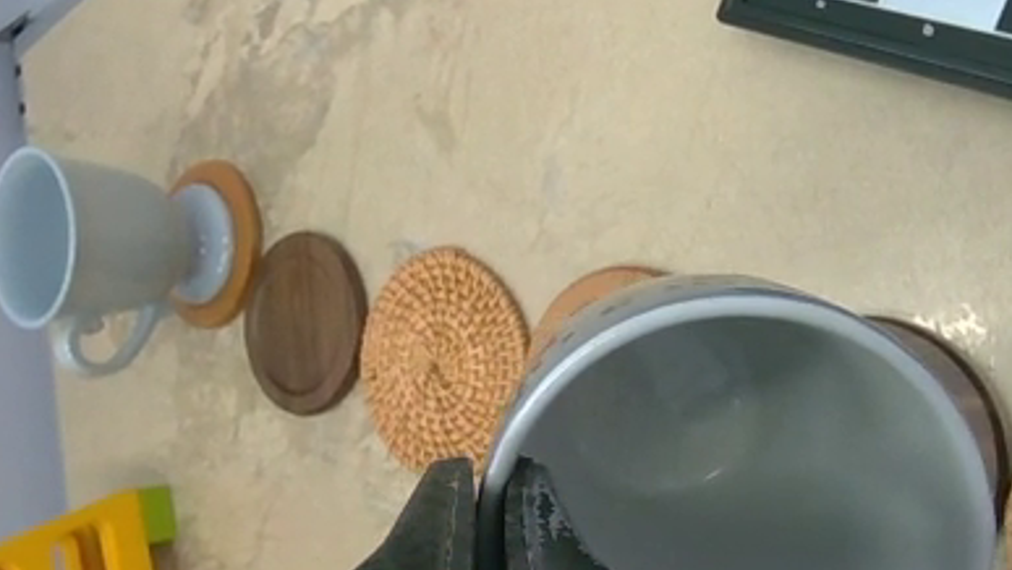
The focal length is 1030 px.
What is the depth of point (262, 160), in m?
0.53
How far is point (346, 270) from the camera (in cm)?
48.2
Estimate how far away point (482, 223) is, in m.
0.43
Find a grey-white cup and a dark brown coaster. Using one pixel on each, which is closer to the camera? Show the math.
Grey-white cup: pixel (754, 453), depth: about 17.9 cm
Dark brown coaster: pixel (307, 309), depth: about 50.1 cm
Comparison: 17.9 < 50.1
Answer: grey-white cup
